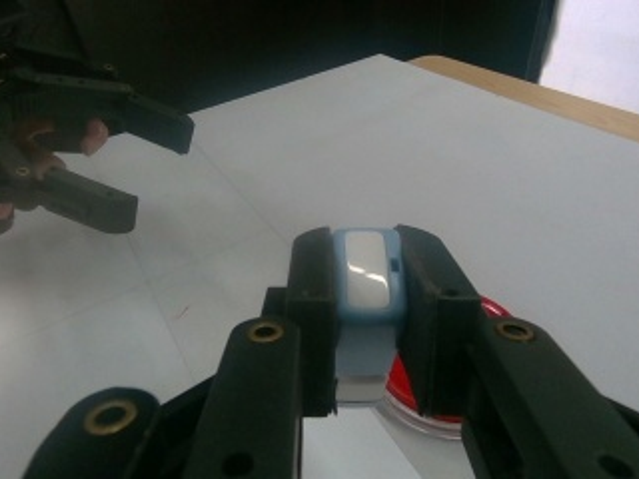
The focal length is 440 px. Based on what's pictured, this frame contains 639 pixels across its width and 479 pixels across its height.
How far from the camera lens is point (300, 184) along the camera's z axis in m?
0.357

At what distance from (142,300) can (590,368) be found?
25.2 centimetres

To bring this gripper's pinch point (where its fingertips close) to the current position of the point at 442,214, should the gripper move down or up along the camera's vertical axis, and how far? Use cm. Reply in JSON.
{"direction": "up", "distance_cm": 2.4}

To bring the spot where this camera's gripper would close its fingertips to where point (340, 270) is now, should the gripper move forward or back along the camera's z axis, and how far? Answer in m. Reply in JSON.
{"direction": "back", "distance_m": 0.022}

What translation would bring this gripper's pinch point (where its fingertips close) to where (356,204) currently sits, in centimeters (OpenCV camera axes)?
(1.8, -3.3, 21.7)

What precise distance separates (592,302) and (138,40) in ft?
3.504

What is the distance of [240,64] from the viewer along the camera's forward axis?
3.598 feet

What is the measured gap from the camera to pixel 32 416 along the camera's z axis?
0.716ft

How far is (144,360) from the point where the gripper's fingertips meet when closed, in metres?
0.174

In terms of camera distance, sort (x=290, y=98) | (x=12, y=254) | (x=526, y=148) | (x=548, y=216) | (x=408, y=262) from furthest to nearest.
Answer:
(x=290, y=98), (x=526, y=148), (x=12, y=254), (x=548, y=216), (x=408, y=262)

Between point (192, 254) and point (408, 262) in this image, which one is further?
point (192, 254)

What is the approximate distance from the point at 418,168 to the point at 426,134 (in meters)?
0.060

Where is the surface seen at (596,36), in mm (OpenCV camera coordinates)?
(853, -625, 1316)

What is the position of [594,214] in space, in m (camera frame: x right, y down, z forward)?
(0.188, -0.017, 0.293)

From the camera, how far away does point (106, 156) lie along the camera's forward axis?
42.9cm

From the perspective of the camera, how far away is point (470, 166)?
1.160ft

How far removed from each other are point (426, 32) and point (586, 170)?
1.038m

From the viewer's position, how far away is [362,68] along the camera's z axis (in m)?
0.546

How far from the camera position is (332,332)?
7.5 centimetres

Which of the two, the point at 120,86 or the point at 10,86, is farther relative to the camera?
the point at 120,86

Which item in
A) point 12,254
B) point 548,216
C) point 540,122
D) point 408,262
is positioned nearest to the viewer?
point 408,262

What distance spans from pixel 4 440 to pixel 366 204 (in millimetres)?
253

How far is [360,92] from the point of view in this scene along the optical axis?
49.0 cm

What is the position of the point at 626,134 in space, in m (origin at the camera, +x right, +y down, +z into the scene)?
(0.289, -0.099, 0.402)

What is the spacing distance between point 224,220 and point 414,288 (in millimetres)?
264

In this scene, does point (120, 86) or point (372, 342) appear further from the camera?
point (120, 86)

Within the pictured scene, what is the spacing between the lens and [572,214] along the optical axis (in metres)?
0.296
